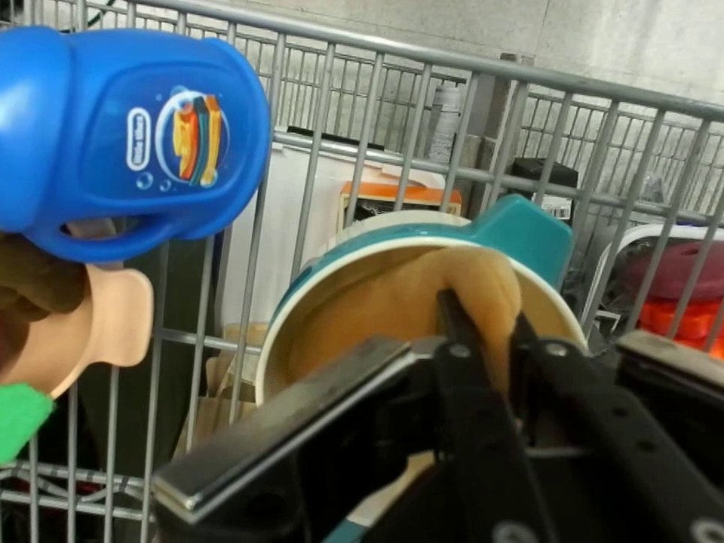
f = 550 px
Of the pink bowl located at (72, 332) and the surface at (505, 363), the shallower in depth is the surface at (505, 363).
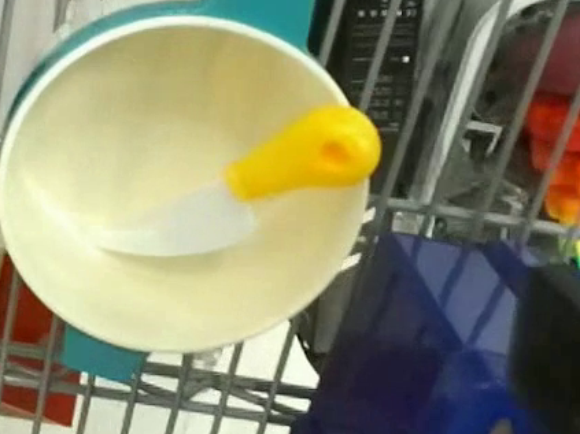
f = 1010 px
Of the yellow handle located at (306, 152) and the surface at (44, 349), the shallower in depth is the yellow handle located at (306, 152).
